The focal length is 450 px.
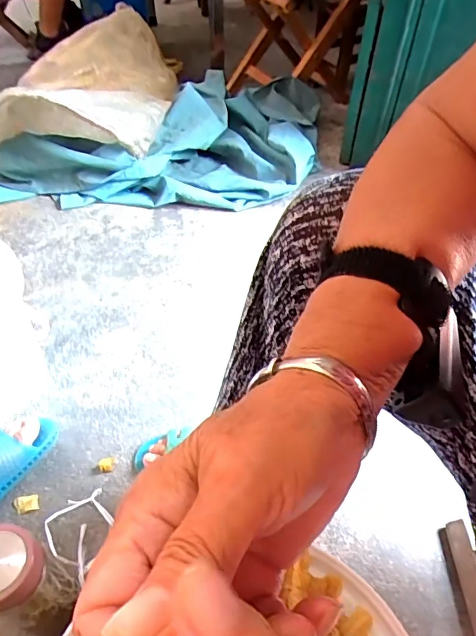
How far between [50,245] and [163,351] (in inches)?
14.93

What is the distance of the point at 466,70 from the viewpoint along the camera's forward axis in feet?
0.849

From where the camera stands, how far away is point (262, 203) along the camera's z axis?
110.2 centimetres

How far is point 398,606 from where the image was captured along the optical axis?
525 millimetres

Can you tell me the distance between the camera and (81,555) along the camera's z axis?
0.544 m

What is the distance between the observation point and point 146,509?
14.2 centimetres

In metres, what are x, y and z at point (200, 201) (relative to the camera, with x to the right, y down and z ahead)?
(-0.087, -0.272, 1.081)

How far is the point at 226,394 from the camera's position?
0.475 meters

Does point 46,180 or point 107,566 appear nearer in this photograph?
point 107,566

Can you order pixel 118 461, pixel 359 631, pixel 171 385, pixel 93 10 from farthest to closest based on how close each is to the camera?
pixel 93 10, pixel 171 385, pixel 118 461, pixel 359 631

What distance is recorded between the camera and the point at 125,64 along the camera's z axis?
51.13 inches

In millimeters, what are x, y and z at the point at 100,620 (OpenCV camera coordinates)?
(-40, 87, 125)

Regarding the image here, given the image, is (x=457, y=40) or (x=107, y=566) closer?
(x=107, y=566)

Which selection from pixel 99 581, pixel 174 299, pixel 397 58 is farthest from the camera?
pixel 397 58

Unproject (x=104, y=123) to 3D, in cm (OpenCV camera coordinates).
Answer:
(-28.0, -40.7, 97.2)

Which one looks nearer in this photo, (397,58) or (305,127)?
(397,58)

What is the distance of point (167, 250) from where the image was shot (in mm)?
991

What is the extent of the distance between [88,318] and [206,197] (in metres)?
0.426

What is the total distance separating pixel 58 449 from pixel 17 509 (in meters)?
0.096

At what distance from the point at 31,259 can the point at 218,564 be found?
3.038ft

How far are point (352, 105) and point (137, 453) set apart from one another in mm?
1037

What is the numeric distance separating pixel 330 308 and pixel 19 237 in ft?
3.045

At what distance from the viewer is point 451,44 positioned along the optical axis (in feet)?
3.484
